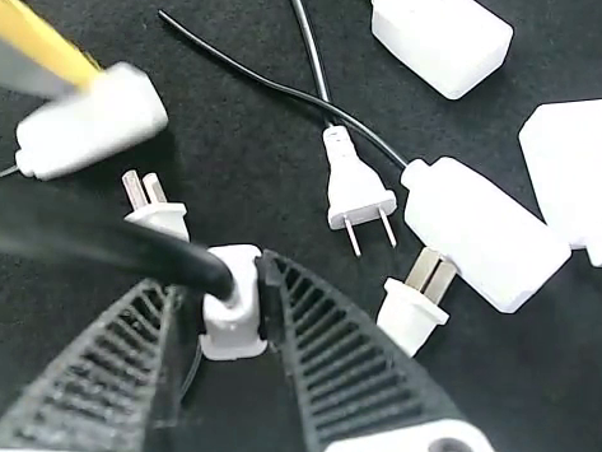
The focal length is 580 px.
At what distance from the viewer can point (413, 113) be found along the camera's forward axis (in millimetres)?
225

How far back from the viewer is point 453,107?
0.225 metres

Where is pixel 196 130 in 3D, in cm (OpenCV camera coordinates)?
(-4.2, -3.8, 22.7)

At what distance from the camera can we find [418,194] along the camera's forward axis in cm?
19.4

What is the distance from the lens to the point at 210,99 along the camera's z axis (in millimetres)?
232

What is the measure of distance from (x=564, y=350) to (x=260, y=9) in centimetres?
17.6

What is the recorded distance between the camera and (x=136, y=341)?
10.1 cm

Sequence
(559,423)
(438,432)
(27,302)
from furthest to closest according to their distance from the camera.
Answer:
1. (27,302)
2. (559,423)
3. (438,432)

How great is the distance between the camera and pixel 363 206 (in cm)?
19.9

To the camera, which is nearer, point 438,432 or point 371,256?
point 438,432

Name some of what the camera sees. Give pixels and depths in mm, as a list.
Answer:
- loose plug [360,196]: 201 mm
- white two-prong plug [233,318]: 121 mm

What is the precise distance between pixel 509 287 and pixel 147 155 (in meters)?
0.139

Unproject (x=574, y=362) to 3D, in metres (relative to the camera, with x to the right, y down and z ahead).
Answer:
(0.086, 0.043, 0.191)

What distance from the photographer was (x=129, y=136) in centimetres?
21.1

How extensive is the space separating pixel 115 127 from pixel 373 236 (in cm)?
10.2

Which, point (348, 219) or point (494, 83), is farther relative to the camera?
point (494, 83)

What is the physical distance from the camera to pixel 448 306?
0.652 feet

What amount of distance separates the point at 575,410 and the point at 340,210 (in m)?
0.094
